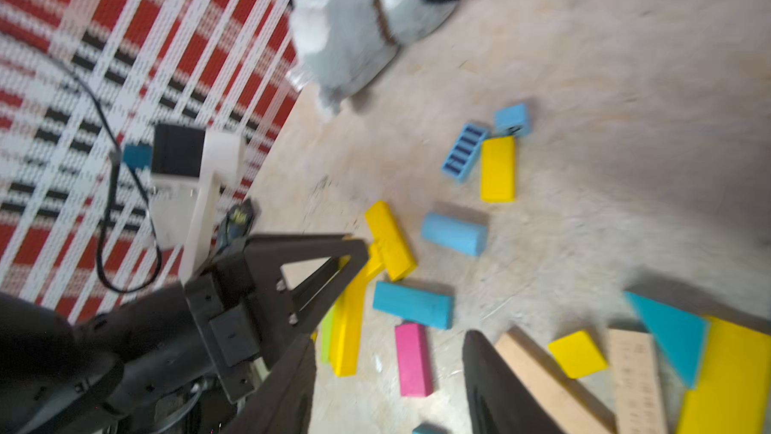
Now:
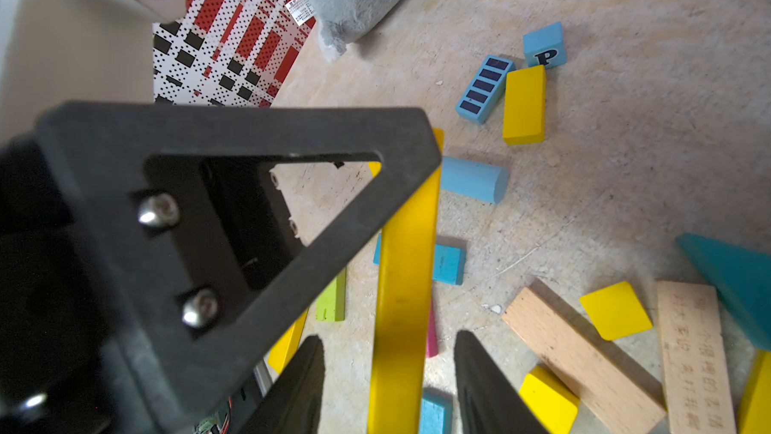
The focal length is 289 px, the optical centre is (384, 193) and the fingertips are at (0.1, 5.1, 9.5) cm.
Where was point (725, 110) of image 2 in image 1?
[655, 183]
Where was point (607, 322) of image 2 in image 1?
[571, 363]
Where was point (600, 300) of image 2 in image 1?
[564, 345]
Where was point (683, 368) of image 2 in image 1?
[629, 403]
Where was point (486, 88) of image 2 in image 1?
[465, 152]
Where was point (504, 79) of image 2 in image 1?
[480, 146]
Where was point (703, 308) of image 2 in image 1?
[643, 352]
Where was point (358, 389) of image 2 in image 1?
[361, 426]
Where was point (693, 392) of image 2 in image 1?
[637, 423]
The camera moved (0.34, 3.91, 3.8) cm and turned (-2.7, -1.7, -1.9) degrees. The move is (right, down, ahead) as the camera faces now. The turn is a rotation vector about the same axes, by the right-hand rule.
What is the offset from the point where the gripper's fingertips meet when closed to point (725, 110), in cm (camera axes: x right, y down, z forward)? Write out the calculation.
Same point in image 1: (655, 183)
Lens distortion: small
With the camera's turn undone = (655, 183) rotated by (2.7, 1.7, 1.9) degrees = (673, 178)
Parallax in y = 178 - 110 = 68 px
Pixels from centre = 178 - 193 = -15 px
Depth = (focal length * move down - pixels from centre * move ahead) / parallax = (289 * 3.91 - (-15) * 3.8) / 68 = (1129.99 - (-57)) / 68 = 1186.99 / 68 = 17.5 cm
Right of the camera ~ 20.8 cm
Down from the camera ~ -4.8 cm
From the fingertips = (right, down, depth) - fingertips = (20.8, -4.8, 17.5) - (0.1, 5.1, 9.5) = (20.7, -9.9, 8.0) cm
Would the fingertips close on that exact spot? no
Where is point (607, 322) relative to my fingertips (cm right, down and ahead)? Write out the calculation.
Same point in image 1: (571, 363)
Lens distortion: small
With the camera's turn undone = (571, 363) rotated by (2.7, 1.7, 1.9) degrees = (573, 354)
Parallax in x = 573 - 607 = -34 px
Pixels from centre = 573 - 384 = 189 px
Depth = (focal length * move right - pixels from centre * move ahead) / parallax = (289 * 0.34 - 189 * 3.8) / (-34) = (98.26 - 718.2) / (-34) = -619.94 / (-34) = 18.2 cm
Right of the camera ~ 14.0 cm
Down from the camera ~ 7.6 cm
From the fingertips = (right, down, depth) - fingertips = (14.0, 7.6, 18.2) - (0.1, 5.1, 9.5) = (13.9, 2.5, 8.7) cm
Would the fingertips close on that exact spot? no
